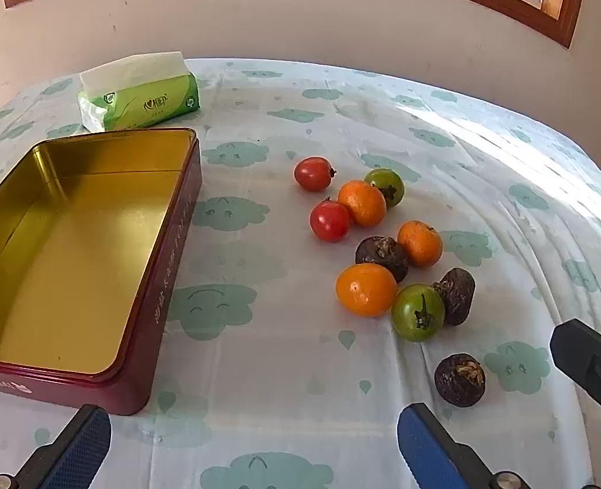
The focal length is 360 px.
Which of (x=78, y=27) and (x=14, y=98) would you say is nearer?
(x=14, y=98)

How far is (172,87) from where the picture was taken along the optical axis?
38.7 cm

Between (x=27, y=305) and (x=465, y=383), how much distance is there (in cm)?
30.5

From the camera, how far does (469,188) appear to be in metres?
0.378

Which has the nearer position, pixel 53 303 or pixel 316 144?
pixel 53 303

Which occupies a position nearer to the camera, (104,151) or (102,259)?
(102,259)

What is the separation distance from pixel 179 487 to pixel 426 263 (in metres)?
0.226

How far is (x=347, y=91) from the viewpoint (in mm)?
541

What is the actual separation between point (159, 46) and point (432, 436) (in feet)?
3.173

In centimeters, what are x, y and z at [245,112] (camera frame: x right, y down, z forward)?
(-6.6, -17.4, 44.1)

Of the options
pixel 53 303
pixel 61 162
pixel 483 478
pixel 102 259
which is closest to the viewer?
pixel 483 478

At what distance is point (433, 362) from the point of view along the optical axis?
218mm

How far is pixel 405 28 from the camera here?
75.1 centimetres

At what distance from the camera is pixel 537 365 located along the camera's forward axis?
22.6cm

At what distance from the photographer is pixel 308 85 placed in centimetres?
53.8

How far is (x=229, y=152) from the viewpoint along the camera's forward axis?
1.192 feet

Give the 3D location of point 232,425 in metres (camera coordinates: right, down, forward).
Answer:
(-0.035, 0.097, 0.173)

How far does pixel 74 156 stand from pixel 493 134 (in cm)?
60.5

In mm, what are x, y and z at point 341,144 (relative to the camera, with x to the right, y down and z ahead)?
(48, -115, 401)

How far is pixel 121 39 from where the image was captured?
0.738 meters

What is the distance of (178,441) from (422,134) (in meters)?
0.463

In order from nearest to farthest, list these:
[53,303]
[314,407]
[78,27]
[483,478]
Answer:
[483,478] → [314,407] → [53,303] → [78,27]

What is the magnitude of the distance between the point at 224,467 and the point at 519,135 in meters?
0.705
